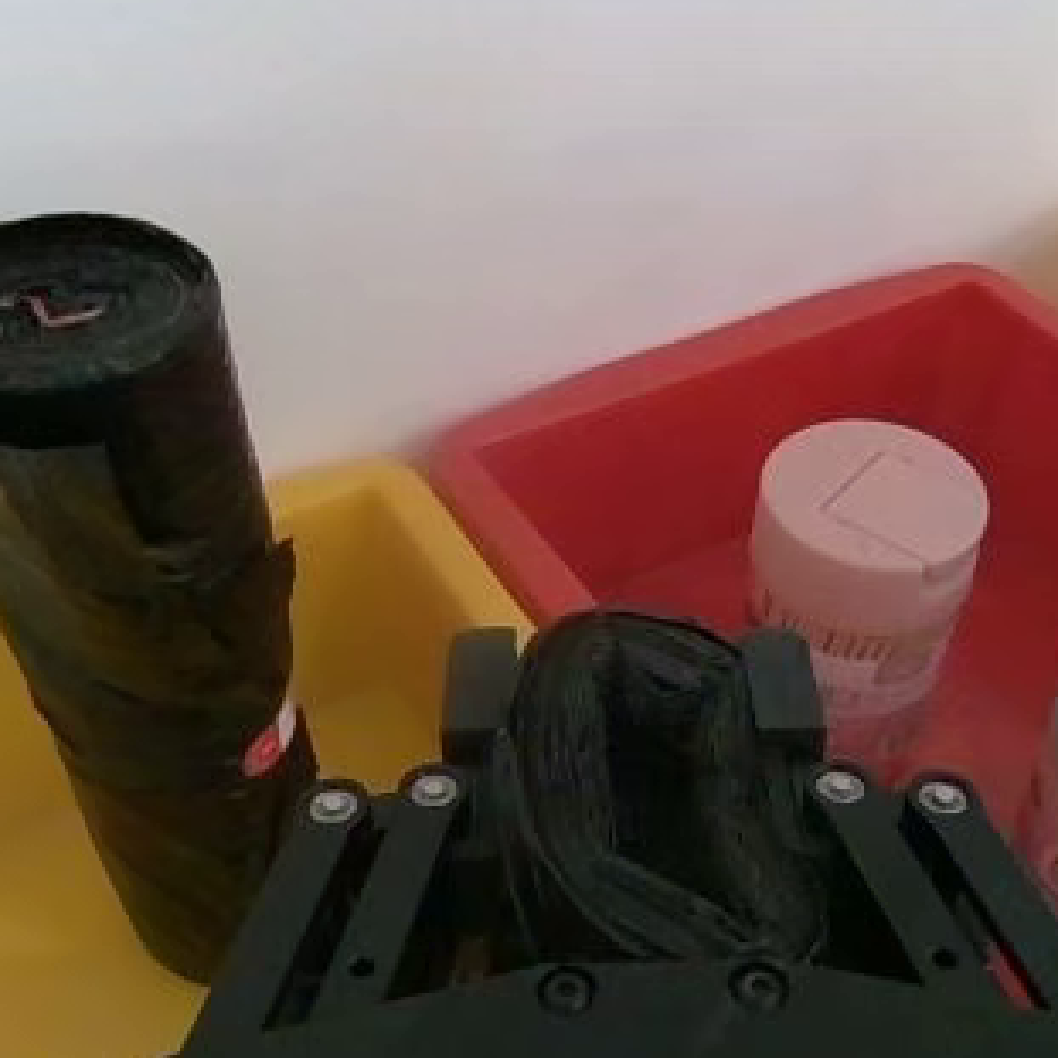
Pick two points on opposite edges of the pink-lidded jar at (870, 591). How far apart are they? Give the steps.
True size ≈ 4.6 cm
Endpoints: (754, 563), (956, 613)
Size in the image = √((956 − 754)² + (613 − 563)²) = 208 px
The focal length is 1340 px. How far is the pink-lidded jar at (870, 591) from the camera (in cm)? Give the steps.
Depth = focal length × true size ÷ size in the image = 1340 × 4.6 ÷ 208 = 29.6 cm
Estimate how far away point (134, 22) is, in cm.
22.9
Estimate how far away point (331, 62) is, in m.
0.255
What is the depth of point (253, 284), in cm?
27.3
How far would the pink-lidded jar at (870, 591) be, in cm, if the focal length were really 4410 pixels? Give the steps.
Depth = focal length × true size ÷ size in the image = 4410 × 4.6 ÷ 208 = 97.5 cm
